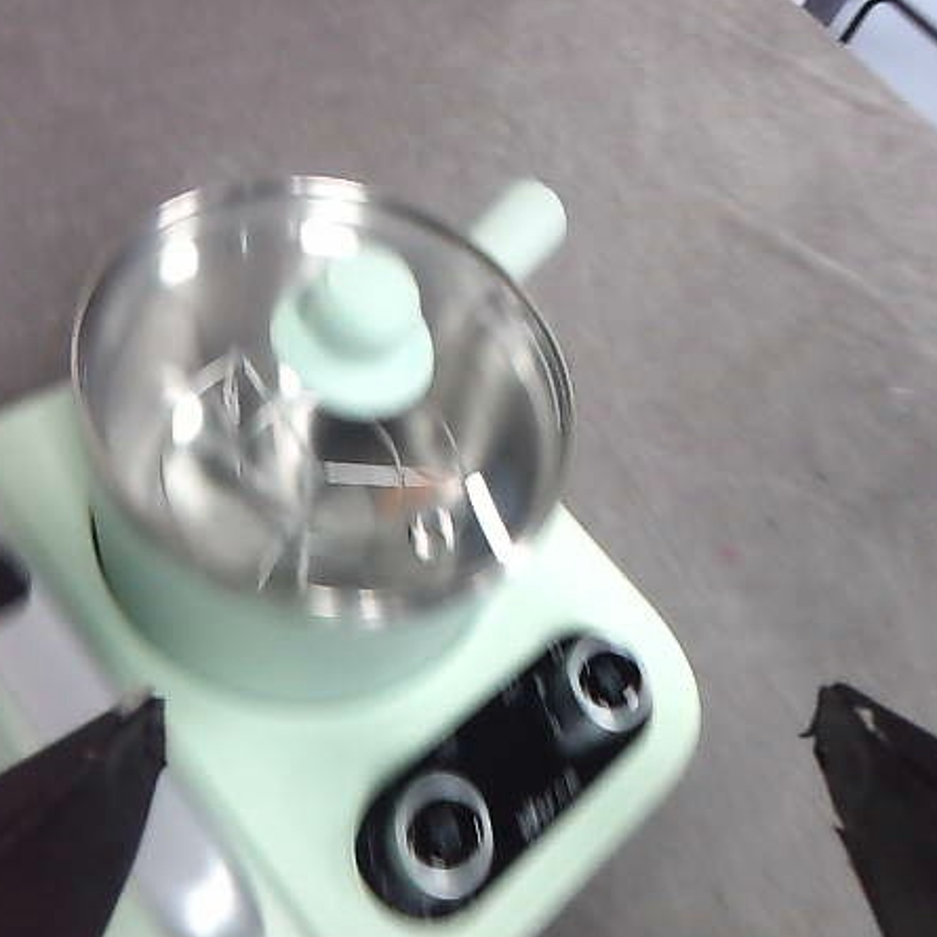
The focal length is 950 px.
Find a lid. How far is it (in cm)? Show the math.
Position in the image: (323, 392)
Opposite edges: (75, 350), (568, 440)
Size in pixels = √((568 − 75)² + (440 − 350)²) = 501 px
Real size ≈ 15.5 cm
Depth = focal length × real size ÷ size in pixels = 950 × 15.5 ÷ 501 = 29.4 cm
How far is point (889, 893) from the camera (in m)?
0.105
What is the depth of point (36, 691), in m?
0.251
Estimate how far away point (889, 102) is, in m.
0.771
